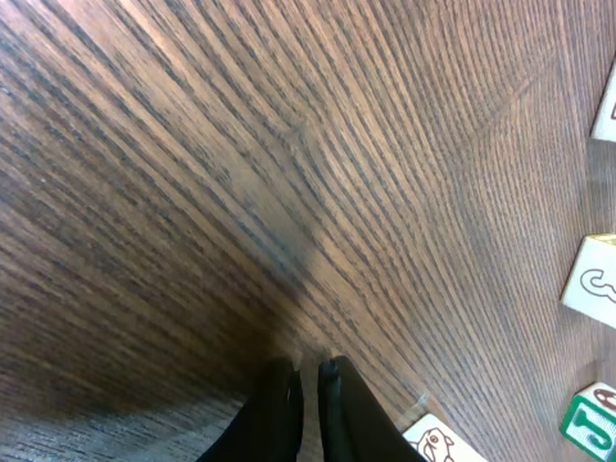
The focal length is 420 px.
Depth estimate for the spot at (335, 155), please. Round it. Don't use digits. Three inches.
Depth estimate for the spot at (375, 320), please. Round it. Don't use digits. Four inches.
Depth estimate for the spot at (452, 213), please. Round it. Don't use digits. Four inches.
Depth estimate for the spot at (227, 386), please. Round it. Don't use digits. Four inches.
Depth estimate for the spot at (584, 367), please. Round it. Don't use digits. Nine inches.
